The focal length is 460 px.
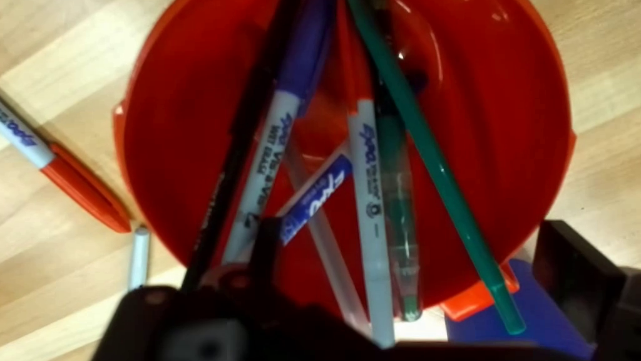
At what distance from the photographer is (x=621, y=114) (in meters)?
0.221

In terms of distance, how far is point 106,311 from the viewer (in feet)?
0.970

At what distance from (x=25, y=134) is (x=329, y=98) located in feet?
0.476

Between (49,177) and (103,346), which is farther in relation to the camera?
(49,177)

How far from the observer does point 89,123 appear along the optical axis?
0.225 m

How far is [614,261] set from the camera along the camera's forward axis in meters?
0.272

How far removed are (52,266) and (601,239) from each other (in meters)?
0.322

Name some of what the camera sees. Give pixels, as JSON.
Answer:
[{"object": "green pencil", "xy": [443, 172]}]

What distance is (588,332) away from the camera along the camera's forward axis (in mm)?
129

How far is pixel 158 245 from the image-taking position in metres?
0.265

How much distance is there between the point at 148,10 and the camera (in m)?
0.198

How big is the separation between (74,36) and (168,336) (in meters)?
0.163

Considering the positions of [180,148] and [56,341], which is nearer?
[180,148]

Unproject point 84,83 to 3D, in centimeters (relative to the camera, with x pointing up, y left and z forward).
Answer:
(4.5, 10.9, 21.5)

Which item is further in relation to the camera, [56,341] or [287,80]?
[56,341]

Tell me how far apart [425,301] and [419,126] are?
2.64 inches

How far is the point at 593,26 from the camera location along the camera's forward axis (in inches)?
7.82

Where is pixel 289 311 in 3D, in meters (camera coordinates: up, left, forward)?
(-0.027, 0.006, 0.096)
